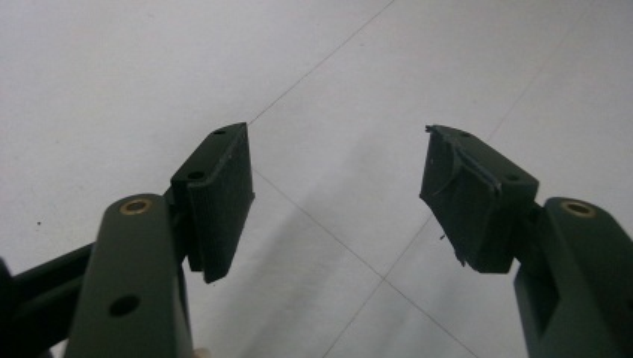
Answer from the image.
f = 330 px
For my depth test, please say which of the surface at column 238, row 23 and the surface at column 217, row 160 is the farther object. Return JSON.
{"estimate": "surface at column 238, row 23"}
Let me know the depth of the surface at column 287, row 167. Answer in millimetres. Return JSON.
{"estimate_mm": 148}
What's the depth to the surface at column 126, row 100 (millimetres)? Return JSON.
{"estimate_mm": 166}
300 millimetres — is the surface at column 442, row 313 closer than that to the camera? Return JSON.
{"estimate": true}
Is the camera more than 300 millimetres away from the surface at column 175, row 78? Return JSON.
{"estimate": false}
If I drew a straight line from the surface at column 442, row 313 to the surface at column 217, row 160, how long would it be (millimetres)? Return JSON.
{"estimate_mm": 97}
